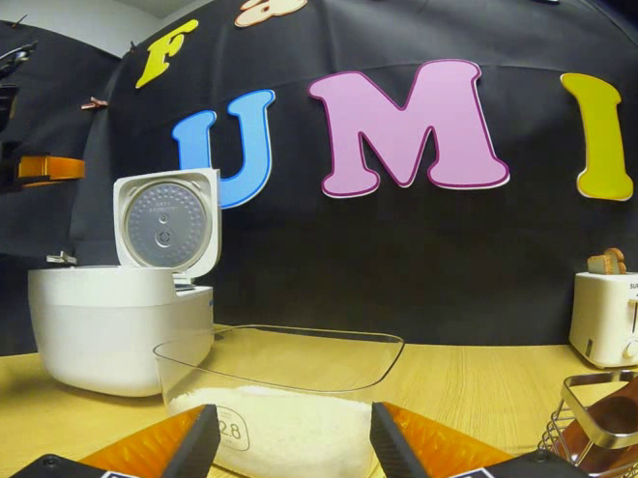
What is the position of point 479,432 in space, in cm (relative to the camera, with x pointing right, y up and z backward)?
(17.4, -21.4, -22.8)

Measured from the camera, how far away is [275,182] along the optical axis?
64.7 cm

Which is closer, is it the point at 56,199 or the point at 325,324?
the point at 325,324

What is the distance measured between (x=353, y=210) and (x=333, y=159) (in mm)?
122

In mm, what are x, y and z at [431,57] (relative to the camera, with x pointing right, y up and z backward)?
(236, 429, -505)

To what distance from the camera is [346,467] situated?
0.479ft

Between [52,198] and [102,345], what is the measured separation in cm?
85.2

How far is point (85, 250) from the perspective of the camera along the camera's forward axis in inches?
33.25

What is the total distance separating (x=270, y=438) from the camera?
5.98 inches

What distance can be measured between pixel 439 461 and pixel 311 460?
0.107 metres

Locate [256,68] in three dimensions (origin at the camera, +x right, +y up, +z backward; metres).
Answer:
(-0.138, 0.485, -0.649)

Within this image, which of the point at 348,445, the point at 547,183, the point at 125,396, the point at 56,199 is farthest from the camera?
the point at 56,199

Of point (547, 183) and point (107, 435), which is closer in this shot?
point (107, 435)

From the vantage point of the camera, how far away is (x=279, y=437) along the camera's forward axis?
0.494 ft

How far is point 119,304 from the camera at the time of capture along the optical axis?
0.941 ft

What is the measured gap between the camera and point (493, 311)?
0.514 metres

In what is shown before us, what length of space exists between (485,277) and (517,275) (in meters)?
0.065

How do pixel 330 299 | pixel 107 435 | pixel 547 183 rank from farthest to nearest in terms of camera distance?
pixel 330 299 → pixel 547 183 → pixel 107 435

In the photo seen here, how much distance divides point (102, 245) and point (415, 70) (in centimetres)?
101.2

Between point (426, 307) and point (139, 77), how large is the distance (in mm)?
1202

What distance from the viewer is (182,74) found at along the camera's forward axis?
2.437ft

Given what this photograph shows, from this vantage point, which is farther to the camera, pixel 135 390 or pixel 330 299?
pixel 330 299

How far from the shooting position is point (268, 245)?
0.670 meters
